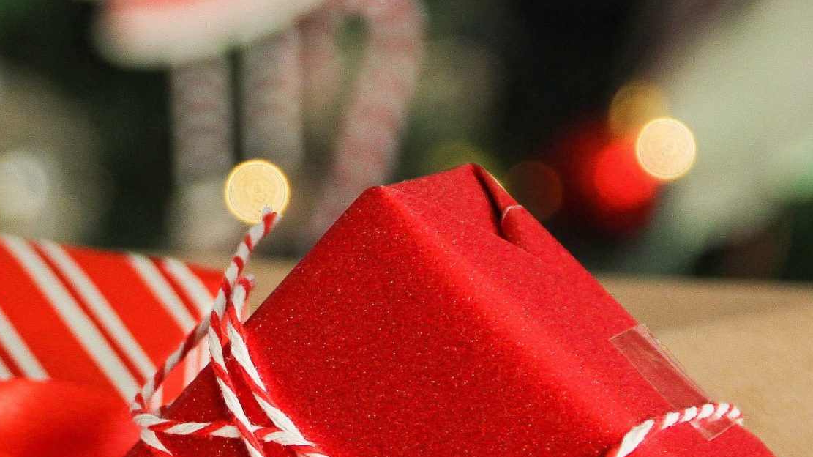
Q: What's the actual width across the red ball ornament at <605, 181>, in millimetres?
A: Somewhere near 37 millimeters.
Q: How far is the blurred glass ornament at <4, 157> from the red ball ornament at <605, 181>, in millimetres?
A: That's roughly 185 millimeters.
